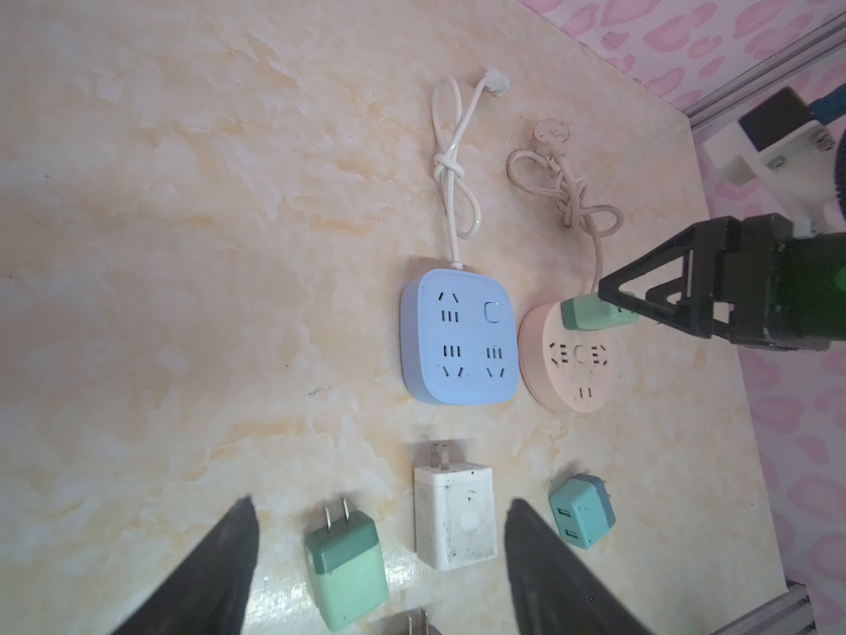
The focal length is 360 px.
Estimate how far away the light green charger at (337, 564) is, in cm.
21.3
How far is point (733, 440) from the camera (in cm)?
49.1
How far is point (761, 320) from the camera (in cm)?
19.3
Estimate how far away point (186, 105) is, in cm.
24.4
